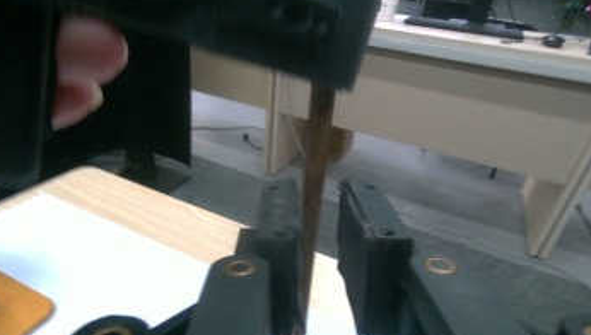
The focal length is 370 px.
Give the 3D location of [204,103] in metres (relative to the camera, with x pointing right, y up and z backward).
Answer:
(-0.659, 0.459, -2.677)

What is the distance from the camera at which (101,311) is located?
0.305 metres

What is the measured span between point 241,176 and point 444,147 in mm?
927

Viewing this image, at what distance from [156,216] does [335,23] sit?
0.429 meters

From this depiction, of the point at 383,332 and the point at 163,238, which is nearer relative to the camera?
the point at 383,332

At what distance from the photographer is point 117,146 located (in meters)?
1.655

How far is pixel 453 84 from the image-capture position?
1.346 m

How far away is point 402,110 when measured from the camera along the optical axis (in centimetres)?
146.6

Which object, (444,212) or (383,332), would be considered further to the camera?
(444,212)

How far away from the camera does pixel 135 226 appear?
43.6cm

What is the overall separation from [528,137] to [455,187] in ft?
2.104

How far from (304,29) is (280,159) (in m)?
1.807

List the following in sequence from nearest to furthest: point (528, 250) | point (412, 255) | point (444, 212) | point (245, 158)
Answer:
point (412, 255) < point (528, 250) < point (444, 212) < point (245, 158)

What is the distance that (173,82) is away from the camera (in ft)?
4.544

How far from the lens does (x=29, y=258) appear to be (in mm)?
351

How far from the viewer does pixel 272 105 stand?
1.686 meters

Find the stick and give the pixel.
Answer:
(316, 149)

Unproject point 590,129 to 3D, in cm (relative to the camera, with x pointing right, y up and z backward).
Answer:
(96.4, 12.5, -124.1)
